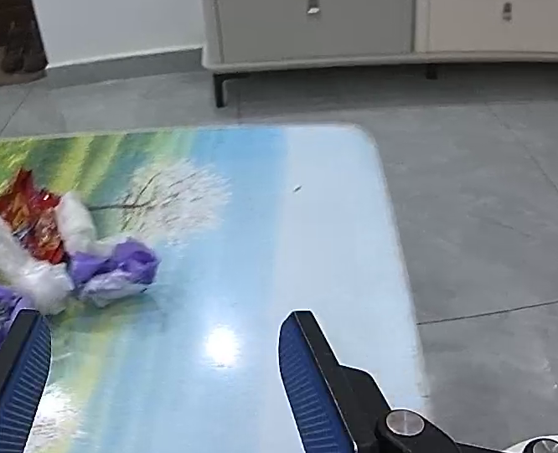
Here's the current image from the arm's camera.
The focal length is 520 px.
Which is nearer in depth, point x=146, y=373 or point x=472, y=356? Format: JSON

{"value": "point x=146, y=373"}

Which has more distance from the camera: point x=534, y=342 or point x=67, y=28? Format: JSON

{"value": "point x=67, y=28"}

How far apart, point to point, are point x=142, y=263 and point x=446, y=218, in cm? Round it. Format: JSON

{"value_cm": 92}

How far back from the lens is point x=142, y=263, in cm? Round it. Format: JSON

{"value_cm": 33}

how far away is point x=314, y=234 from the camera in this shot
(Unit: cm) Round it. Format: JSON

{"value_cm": 40}

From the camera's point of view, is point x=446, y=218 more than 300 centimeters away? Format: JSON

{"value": false}

